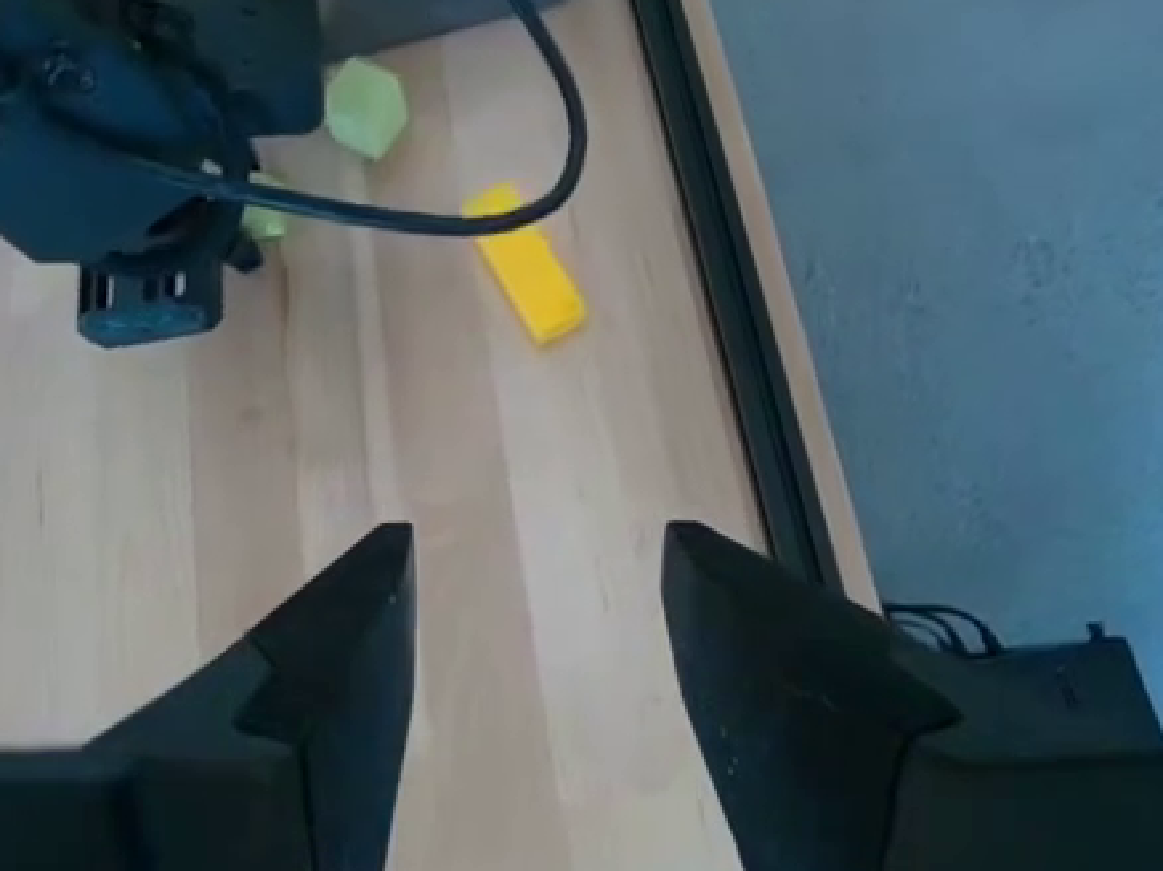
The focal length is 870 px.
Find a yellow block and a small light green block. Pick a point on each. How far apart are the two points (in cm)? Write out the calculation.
Yellow block: pixel (519, 253), depth: about 39.3 cm
Small light green block: pixel (365, 94), depth: about 41.0 cm
Offset in the image plane: about 10.7 cm
Depth offset = 41.0 - 39.3 = 1.7 cm
Distance = sqrt(offset in the image plane^2 + depth offset^2) = sqrt(10.7^2 + 1.7^2) = 10.8 cm
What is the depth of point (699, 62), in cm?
40.7
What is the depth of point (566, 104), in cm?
42.0
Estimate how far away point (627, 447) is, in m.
0.373
